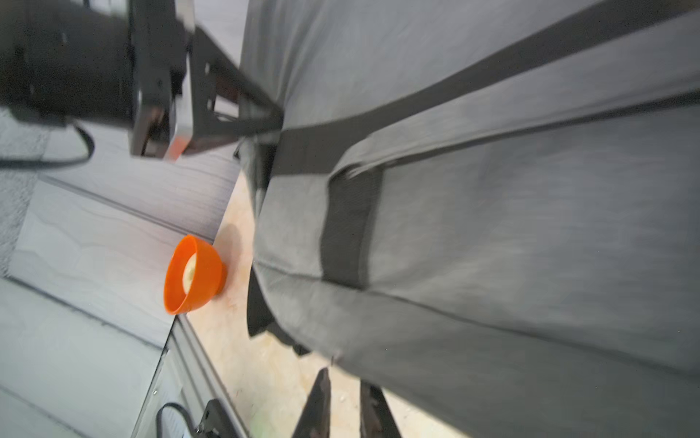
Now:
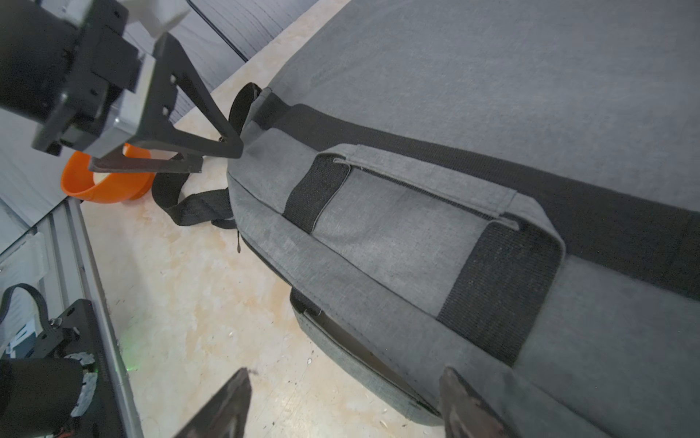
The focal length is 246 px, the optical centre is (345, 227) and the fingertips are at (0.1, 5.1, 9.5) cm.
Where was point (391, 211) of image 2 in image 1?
[477, 199]
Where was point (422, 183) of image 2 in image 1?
[512, 122]
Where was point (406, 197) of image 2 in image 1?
[494, 163]
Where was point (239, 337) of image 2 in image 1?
[352, 399]
